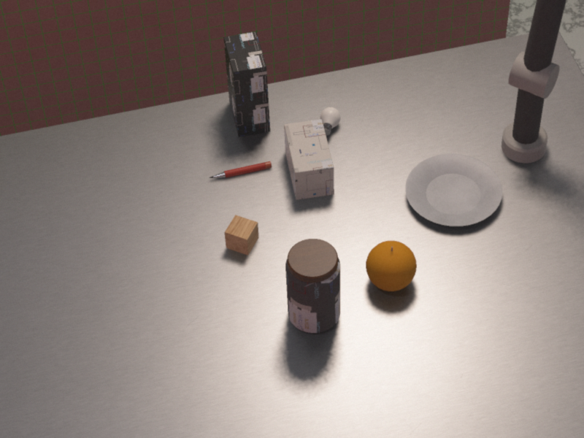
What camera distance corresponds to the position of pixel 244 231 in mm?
2313

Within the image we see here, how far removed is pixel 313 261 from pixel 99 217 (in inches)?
18.13

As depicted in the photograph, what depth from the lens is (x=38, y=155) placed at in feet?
8.196

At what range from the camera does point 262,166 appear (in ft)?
8.040

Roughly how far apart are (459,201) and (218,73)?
0.736m

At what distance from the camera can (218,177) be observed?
2.442 m

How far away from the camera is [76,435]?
211.5 centimetres

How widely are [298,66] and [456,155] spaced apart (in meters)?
0.615

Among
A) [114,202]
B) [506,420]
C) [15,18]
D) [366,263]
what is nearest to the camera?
[506,420]

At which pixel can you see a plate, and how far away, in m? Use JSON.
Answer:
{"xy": [453, 190], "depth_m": 2.410}

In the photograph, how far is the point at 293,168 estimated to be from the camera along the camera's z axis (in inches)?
93.64

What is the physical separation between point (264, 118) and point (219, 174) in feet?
0.457

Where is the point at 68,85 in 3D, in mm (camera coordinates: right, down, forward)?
(-461, -276, 2829)

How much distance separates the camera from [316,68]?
9.732 feet

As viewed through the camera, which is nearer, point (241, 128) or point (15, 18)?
point (241, 128)

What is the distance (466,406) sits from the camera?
212.8 centimetres

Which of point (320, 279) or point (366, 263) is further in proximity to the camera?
point (366, 263)

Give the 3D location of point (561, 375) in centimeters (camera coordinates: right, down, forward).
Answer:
(42.3, 24.6, 215.9)
